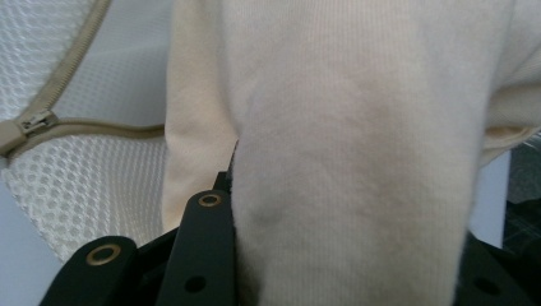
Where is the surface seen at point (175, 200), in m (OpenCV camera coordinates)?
(-0.046, 0.023, 0.133)

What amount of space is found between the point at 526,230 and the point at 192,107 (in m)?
0.320

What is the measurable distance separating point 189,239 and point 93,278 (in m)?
0.020

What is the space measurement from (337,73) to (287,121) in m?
0.016

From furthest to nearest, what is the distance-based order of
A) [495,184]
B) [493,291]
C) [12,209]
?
[495,184]
[12,209]
[493,291]

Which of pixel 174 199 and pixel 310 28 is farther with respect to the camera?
pixel 174 199

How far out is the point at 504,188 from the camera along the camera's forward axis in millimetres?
206

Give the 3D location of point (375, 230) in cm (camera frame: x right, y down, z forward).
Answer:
(2.2, 1.6, 5.8)

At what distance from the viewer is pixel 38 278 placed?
14.4cm

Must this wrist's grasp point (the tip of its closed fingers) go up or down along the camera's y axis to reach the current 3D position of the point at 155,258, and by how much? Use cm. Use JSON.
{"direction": "down", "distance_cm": 2.6}

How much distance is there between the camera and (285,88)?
6.9 centimetres

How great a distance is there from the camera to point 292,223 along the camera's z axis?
0.063 metres

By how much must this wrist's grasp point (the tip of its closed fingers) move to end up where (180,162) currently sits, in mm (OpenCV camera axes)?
(-52, 3, 20)

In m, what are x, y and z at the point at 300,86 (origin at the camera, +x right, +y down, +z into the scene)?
(0.007, -0.016, 0.066)

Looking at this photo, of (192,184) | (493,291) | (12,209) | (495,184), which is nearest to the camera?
(493,291)

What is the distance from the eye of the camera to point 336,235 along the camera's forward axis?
0.059 m

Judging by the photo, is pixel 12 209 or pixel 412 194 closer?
pixel 412 194

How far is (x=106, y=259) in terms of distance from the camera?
0.202ft

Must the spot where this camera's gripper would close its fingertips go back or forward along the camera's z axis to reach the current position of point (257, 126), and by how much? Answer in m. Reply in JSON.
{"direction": "back", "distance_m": 0.038}

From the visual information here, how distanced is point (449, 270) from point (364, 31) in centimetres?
5.3

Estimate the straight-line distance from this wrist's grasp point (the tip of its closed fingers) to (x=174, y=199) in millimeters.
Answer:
63

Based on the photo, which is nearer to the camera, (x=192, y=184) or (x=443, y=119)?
(x=443, y=119)

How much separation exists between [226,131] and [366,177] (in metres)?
0.080

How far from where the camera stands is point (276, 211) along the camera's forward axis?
0.216 feet

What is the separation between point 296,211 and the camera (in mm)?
63

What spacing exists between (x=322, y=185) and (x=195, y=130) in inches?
3.32

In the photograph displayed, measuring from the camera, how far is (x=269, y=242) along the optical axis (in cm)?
6.6
